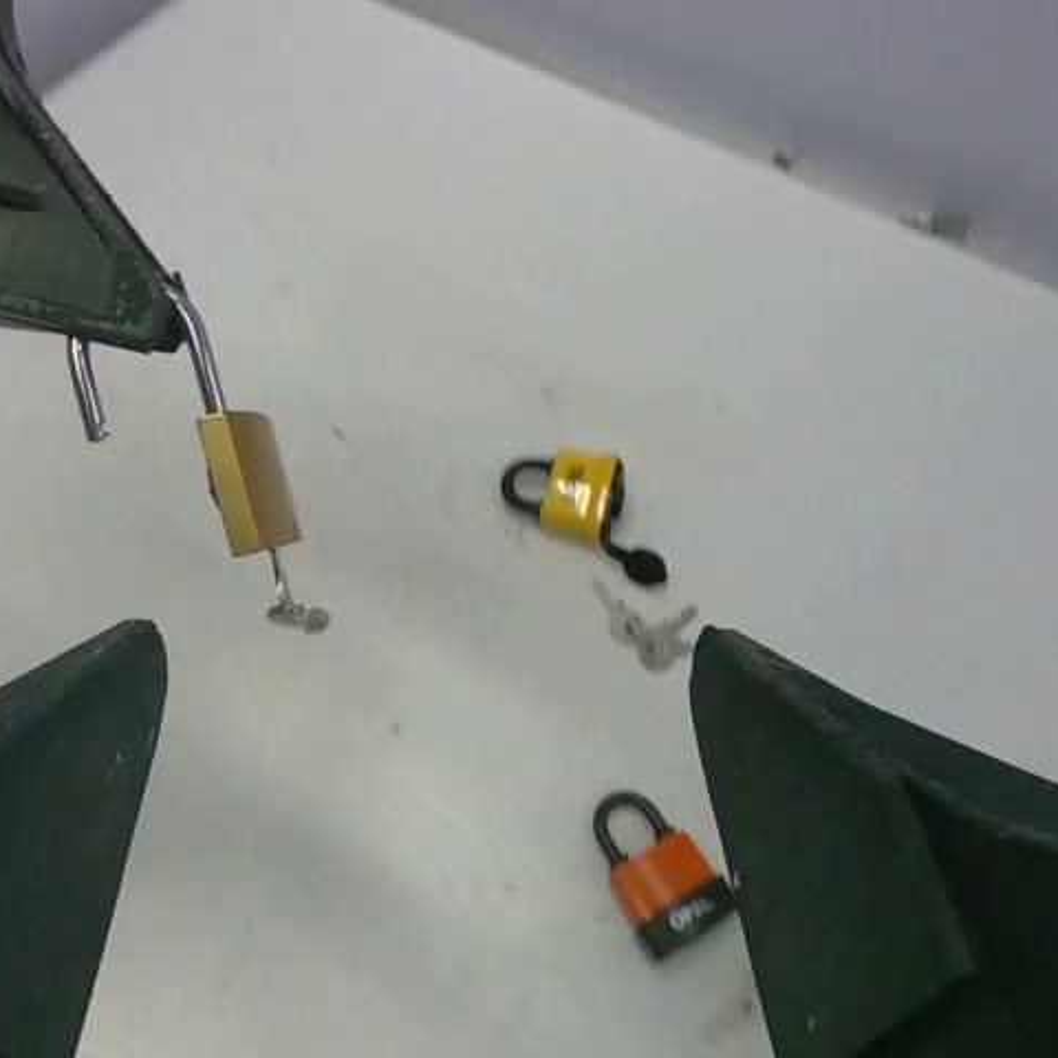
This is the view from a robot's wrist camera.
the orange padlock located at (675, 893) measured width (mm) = 42
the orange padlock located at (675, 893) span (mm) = 73
